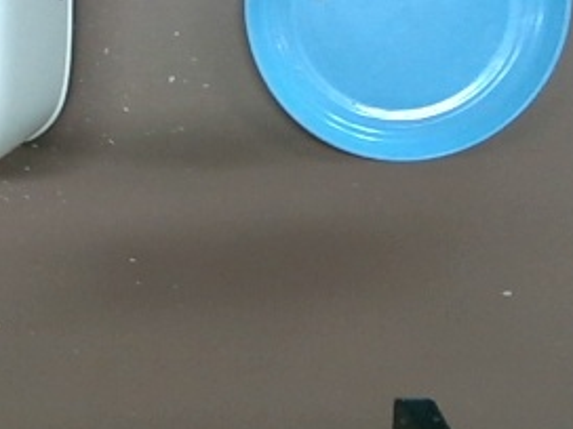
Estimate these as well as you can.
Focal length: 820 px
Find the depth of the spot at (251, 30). 49.8 centimeters
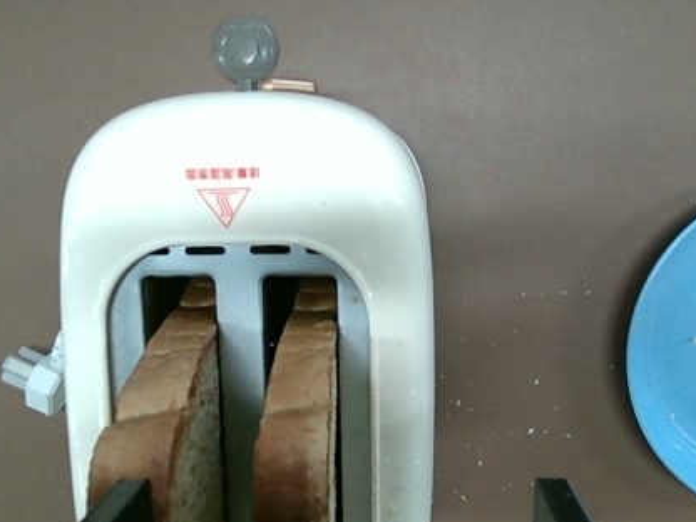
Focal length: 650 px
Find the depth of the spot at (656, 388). 36.0 centimeters
